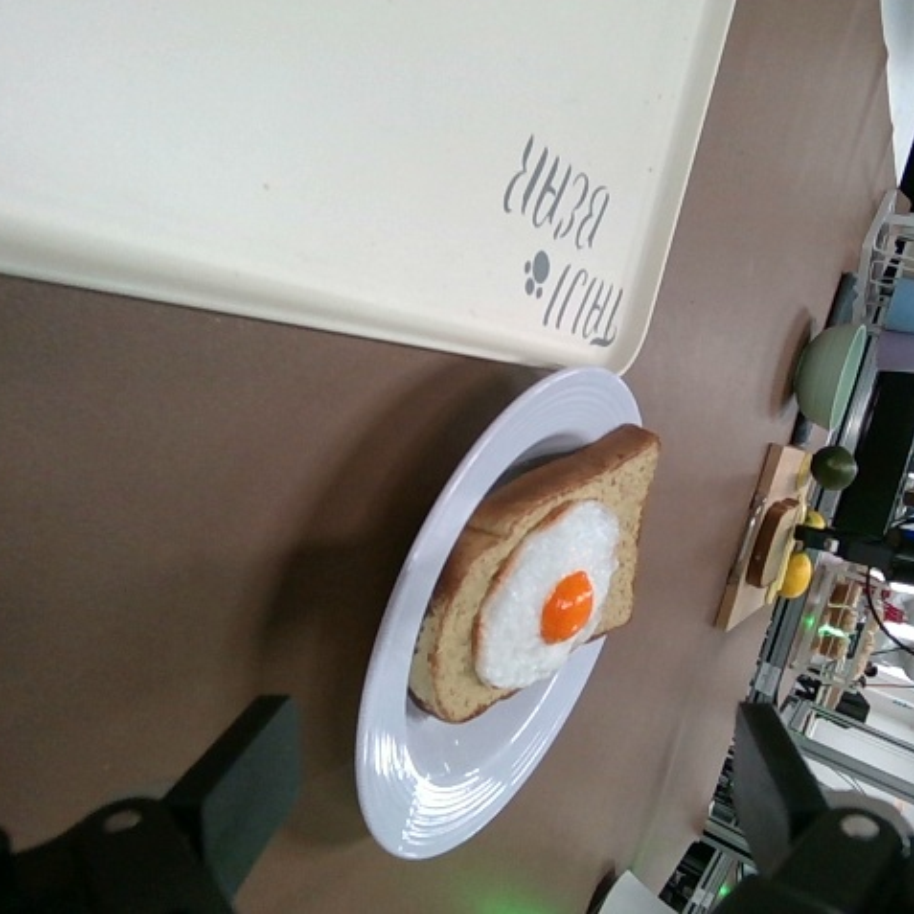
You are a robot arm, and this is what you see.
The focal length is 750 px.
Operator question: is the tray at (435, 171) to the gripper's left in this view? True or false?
True.
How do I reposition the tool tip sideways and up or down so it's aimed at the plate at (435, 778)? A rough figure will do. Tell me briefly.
Adjust 43 millimeters to the left and 82 millimeters down.
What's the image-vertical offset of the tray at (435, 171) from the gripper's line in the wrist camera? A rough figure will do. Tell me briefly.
Nudge it 148 millimeters up.
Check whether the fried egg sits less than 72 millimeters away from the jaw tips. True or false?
False.
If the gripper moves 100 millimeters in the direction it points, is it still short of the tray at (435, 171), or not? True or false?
False.
